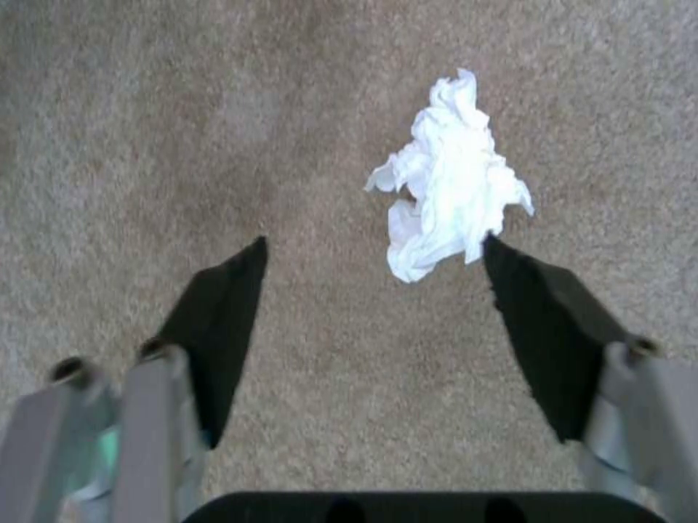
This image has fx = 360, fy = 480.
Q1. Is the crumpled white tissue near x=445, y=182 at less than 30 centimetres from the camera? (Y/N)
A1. Y

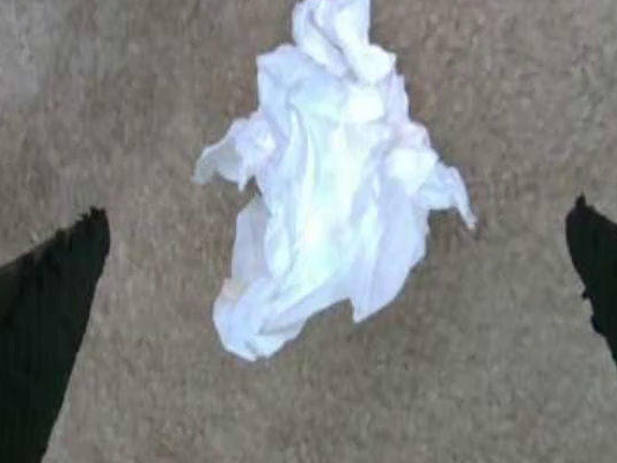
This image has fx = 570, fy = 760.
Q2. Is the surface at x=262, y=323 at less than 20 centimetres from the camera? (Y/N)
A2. Y

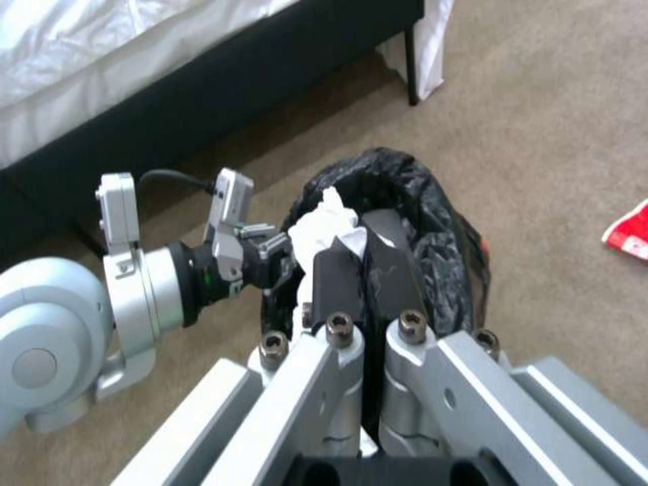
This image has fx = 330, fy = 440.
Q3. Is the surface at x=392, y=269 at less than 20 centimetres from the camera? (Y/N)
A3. Y

